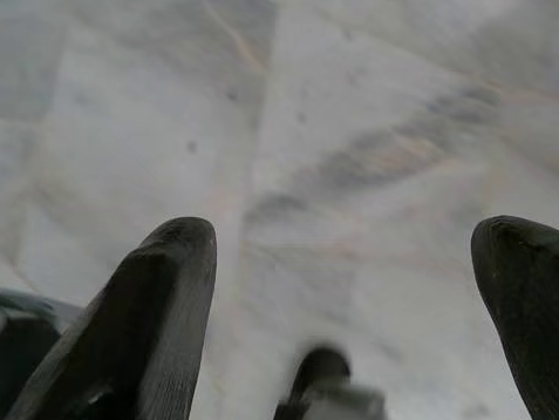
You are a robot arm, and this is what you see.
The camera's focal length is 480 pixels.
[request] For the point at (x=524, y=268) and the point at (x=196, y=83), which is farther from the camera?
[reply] the point at (x=196, y=83)
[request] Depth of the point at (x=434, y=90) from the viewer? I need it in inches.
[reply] It's roughly 25.9 inches from the lens.
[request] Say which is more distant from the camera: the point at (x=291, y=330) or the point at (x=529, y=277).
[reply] The point at (x=291, y=330), I'd say.
